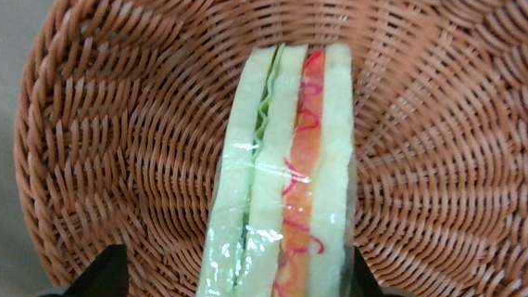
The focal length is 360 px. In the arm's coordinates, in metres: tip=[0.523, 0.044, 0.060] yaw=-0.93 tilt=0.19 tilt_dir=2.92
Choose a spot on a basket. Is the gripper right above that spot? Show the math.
Basket: at (103, 94)
Spot straight below the gripper: (236, 250)
Gap right in the image: about -0.073 m
Gap up in the image: about 0.066 m
Image right, in the arm's axes = (cos(yaw), sin(yaw)) = (cos(-0.93), sin(-0.93)) = (0.598, -0.802)
Image up, in the arm's axes = (-sin(yaw), cos(yaw)) = (0.802, 0.598)
Move = gap right * image right + gap up * image up = -0.073 * (0.598, -0.802) + 0.066 * (0.802, 0.598) = (0.009, 0.098) m
Goal = tip + move = (0.523, 0.044) + (0.009, 0.098) = (0.532, 0.142) m
Distance to move = sqrt(0.009^2 + 0.098^2) = 0.098 m
Lined up (within 0.02 m)? 0.098 >= 0.02, so no
